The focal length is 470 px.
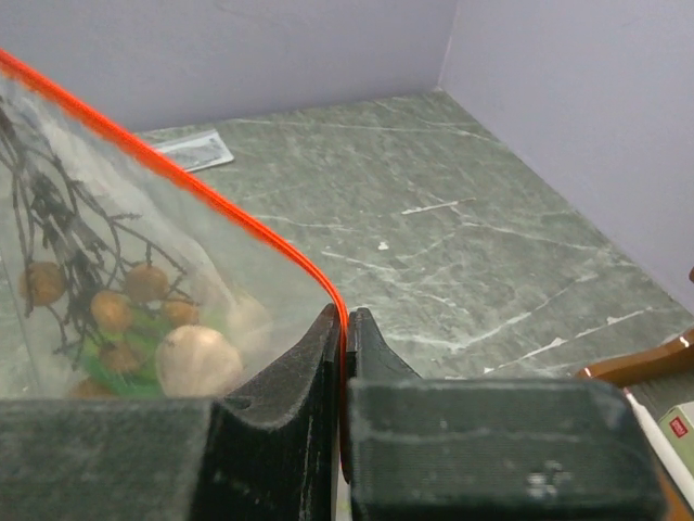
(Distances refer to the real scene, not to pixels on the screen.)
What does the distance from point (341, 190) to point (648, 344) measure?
381mm

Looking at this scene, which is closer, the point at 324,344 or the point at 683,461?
the point at 324,344

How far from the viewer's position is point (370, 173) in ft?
2.06

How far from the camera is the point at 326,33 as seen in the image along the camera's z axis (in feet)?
2.29

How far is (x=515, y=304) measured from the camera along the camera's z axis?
47.9cm

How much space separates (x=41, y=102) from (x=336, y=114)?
1.908 ft

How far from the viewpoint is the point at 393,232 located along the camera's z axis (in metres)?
0.55

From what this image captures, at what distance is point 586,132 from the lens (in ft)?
1.85

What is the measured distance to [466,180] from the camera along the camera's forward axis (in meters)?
0.63

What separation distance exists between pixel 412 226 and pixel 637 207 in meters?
0.26

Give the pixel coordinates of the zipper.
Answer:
[171, 173]

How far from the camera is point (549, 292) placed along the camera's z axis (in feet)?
1.62

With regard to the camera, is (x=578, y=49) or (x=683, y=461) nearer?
(x=683, y=461)

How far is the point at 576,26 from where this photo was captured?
545 millimetres

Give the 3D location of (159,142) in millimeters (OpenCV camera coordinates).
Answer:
(-254, -160, 648)

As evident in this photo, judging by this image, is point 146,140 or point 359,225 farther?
point 146,140

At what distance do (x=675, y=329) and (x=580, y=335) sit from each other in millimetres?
107

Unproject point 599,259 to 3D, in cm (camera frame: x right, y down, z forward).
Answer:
(29.3, -0.1, 53.3)
